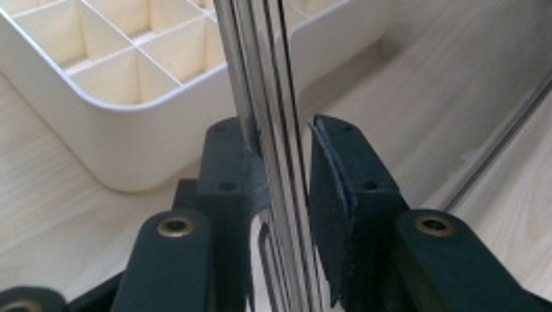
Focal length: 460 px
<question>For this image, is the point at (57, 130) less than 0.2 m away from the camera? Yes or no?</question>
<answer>no</answer>
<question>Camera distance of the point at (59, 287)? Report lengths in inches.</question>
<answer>It's 8 in away.</answer>
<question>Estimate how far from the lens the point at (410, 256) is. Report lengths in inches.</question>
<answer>Depth: 3 in.</answer>
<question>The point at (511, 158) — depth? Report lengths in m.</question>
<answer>I'd say 0.34 m.</answer>
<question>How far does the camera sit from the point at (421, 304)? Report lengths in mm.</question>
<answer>64 mm from the camera.</answer>
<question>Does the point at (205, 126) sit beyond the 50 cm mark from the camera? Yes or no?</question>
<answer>no</answer>
